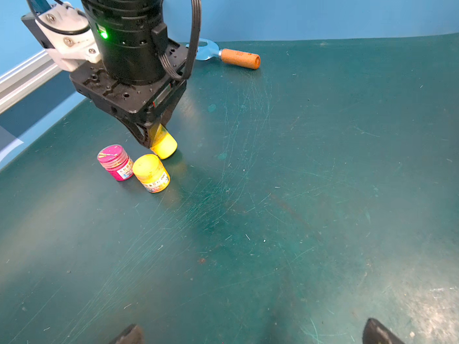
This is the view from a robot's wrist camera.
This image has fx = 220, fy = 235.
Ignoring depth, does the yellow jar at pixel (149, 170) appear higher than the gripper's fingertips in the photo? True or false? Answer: True.
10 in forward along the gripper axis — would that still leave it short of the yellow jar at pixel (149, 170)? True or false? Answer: False
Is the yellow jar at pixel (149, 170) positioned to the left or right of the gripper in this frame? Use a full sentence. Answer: Horizontally, the yellow jar at pixel (149, 170) is offset from the gripper to the left.
